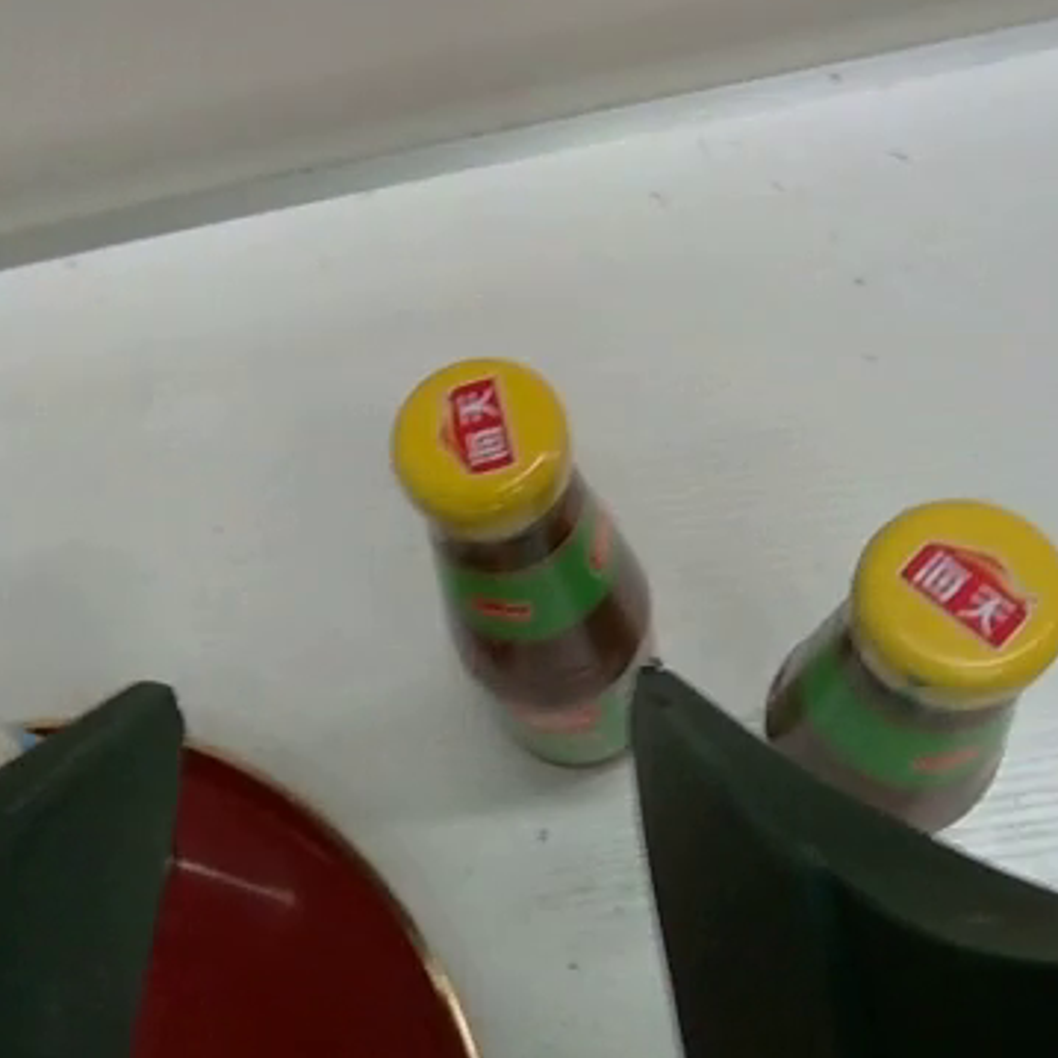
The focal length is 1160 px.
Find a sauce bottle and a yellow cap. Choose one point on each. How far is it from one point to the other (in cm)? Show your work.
Sauce bottle: pixel (543, 587), depth ~ 24.2 cm
Yellow cap: pixel (962, 590), depth ~ 18.2 cm
Offset across the image ~ 6.1 cm
Depth offset = 24.2 - 18.2 = 6.0 cm
Total distance = sqrt(offset across the image**2 + depth offset**2) = sqrt(6.1**2 + 6.0**2) = 8.6 cm
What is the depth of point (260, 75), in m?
0.462
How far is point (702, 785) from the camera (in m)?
0.109
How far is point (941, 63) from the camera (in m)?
0.446
